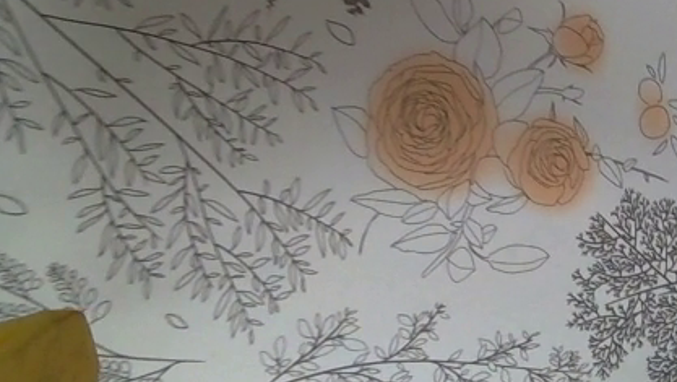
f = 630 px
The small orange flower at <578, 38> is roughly 1.6cm across.
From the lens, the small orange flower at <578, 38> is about 20.0cm away.
